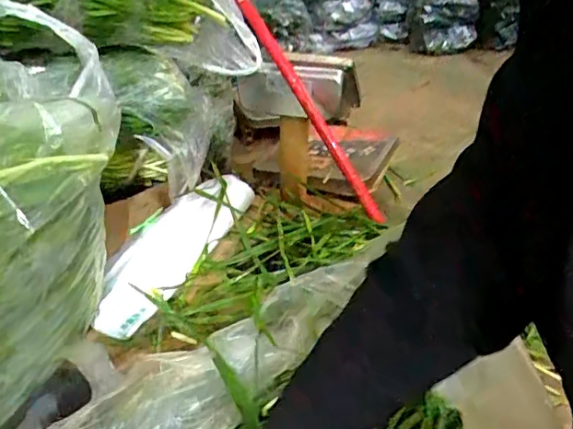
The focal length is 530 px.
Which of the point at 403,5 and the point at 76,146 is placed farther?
the point at 403,5

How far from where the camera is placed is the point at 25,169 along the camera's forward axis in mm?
468

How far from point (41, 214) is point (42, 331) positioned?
10.6 cm

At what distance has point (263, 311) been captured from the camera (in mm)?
593

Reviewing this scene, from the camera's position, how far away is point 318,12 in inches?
92.33

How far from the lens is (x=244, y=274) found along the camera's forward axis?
0.816 m

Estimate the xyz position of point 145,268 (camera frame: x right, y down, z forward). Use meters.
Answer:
(-0.208, 0.079, 0.787)

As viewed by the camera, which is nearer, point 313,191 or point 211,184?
point 211,184

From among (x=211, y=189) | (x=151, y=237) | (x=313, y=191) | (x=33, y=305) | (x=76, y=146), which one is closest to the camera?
(x=33, y=305)

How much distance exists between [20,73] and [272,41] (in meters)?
0.445

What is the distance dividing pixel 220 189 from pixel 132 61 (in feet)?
0.866

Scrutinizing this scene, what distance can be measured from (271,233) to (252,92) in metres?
0.273

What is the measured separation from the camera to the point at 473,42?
2391 millimetres

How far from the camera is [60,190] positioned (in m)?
0.489

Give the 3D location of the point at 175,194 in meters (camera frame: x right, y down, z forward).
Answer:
(-0.201, -0.036, 0.970)

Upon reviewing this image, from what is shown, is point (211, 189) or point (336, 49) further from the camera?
point (336, 49)

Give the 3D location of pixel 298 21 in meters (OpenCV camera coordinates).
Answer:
(0.038, -0.643, 1.780)

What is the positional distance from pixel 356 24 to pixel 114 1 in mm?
1783

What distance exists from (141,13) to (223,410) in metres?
0.623

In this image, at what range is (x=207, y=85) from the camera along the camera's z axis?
1.252m

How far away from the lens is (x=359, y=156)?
1248mm

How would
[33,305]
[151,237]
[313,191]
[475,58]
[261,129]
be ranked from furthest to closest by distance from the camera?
[475,58], [261,129], [313,191], [151,237], [33,305]

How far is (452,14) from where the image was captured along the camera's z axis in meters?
2.387
